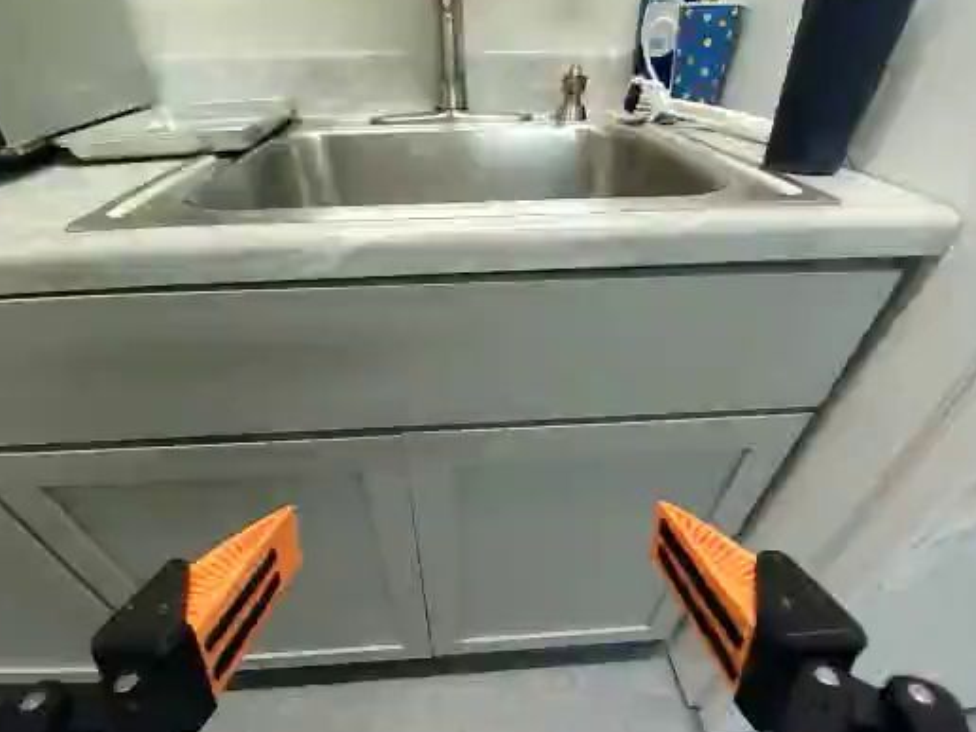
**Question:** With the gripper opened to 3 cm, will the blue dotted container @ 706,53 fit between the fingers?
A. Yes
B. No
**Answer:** B

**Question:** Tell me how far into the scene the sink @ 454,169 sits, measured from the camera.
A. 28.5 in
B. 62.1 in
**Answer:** A

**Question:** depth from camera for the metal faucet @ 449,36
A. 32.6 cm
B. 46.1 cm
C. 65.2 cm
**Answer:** C

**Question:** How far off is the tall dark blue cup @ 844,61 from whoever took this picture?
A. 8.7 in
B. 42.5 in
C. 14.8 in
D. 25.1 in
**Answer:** C

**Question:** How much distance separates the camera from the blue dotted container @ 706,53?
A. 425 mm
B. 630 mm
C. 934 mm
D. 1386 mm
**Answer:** B

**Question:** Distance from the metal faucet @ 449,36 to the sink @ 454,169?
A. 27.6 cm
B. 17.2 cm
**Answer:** B

